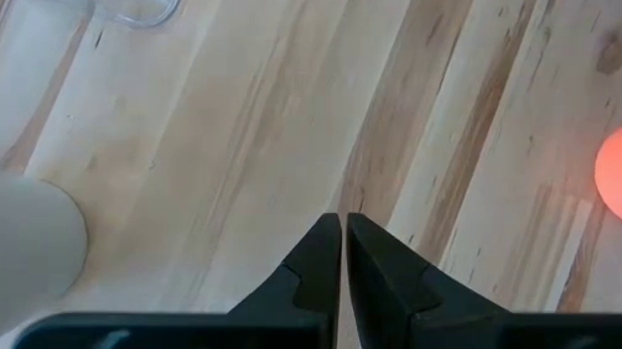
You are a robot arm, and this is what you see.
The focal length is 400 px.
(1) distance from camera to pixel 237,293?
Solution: 12in.
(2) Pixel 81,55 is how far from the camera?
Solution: 12in.
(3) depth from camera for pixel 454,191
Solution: 12in.
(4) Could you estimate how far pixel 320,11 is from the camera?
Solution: 12in.
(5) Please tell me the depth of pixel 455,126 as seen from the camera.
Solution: 12in.
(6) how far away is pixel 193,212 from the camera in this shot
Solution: 12in.
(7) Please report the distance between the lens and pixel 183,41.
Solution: 12in.
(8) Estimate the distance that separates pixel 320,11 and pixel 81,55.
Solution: 7in.
